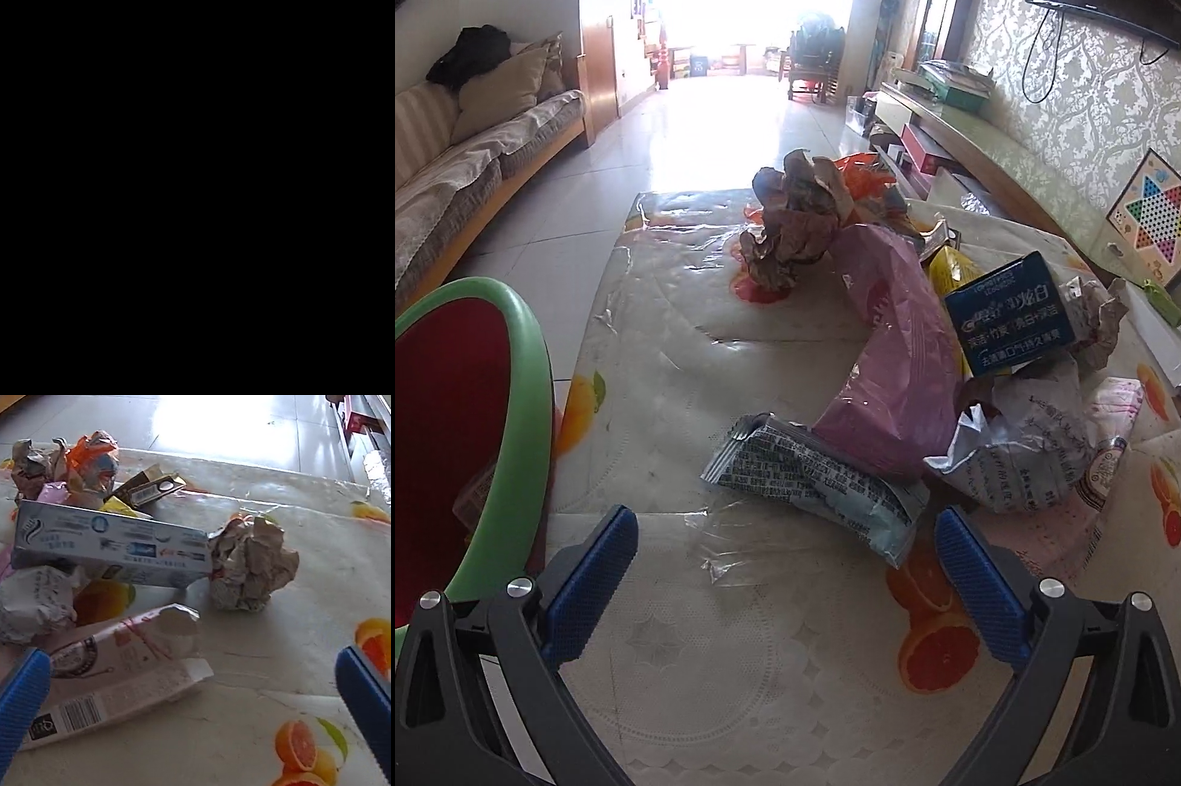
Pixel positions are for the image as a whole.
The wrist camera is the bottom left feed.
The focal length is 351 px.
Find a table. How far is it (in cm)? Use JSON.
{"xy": [311, 604], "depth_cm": 29.4}
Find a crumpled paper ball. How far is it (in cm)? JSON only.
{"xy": [248, 563], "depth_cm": 25.7}
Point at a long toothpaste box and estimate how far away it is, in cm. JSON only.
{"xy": [105, 547], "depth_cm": 23.1}
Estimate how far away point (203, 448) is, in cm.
134.0
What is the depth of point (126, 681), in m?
0.217
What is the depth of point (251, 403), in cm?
173.1
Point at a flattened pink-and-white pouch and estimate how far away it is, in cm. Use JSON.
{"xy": [105, 677], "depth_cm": 21.2}
